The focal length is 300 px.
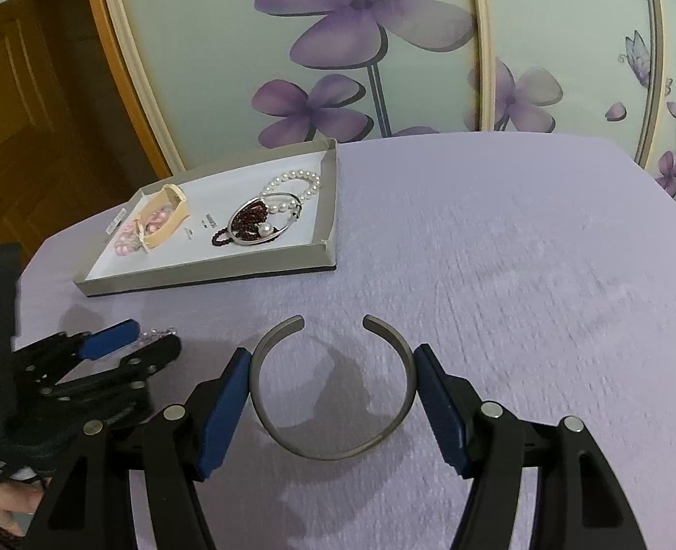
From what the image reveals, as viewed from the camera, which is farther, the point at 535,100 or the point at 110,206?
the point at 110,206

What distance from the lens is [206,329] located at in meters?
0.202

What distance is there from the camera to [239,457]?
5.39 inches

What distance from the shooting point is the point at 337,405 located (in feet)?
0.498

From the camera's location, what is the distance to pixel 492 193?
0.253 metres

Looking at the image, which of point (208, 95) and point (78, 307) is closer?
point (78, 307)

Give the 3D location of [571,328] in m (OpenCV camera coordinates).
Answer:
(0.151, 0.034, 0.150)

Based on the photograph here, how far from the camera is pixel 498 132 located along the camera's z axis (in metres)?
0.345

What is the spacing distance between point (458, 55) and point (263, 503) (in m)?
0.804

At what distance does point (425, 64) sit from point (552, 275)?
0.601 m

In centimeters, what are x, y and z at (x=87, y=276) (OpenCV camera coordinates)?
(-29.0, 0.2, 25.9)

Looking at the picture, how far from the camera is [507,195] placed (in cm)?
24.8

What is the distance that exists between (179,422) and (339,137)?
2.386 ft

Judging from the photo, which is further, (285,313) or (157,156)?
(157,156)

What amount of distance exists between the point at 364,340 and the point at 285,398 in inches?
2.27

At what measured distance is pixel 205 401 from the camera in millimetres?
79

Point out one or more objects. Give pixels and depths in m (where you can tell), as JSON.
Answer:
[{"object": "wooden door", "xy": [7, 104]}, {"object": "grey open cuff bangle", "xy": [329, 397]}, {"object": "purple-covered table", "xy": [530, 275], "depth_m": 0.184}]

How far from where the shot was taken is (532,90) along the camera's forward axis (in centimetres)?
57.8
